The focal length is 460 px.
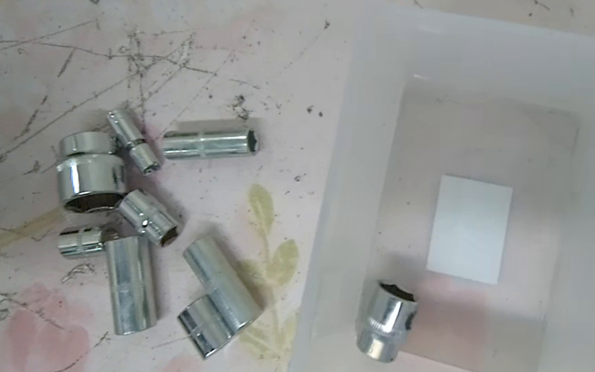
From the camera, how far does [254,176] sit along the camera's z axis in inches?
10.09

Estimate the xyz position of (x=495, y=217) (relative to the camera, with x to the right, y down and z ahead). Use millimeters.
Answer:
(98, 14, 210)

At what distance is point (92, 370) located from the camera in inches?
11.25

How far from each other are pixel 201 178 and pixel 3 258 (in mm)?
130

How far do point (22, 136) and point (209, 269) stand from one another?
144 mm

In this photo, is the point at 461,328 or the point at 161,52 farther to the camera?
the point at 161,52

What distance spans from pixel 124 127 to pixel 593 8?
25.0 centimetres

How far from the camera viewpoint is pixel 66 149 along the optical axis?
0.263 m

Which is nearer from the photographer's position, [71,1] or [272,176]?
[272,176]

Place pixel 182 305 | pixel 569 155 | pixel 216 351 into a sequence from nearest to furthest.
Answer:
pixel 569 155 < pixel 216 351 < pixel 182 305

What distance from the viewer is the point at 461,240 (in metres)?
0.216

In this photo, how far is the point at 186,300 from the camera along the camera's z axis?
0.879 ft

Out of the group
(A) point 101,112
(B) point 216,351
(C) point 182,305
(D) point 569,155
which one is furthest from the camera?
(A) point 101,112

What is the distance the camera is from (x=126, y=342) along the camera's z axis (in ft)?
0.916

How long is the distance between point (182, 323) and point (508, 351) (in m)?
0.163

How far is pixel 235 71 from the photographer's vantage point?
10.28 inches

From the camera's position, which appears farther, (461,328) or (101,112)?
(101,112)

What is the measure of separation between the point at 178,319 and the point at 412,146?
14.4 cm

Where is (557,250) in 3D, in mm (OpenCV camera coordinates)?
(125, 29, 200)

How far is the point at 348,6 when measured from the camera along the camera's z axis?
0.788 ft

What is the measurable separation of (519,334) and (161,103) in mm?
222

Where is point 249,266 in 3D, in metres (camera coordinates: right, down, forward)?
(-0.023, 0.040, 0.256)

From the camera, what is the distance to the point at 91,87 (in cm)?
29.1
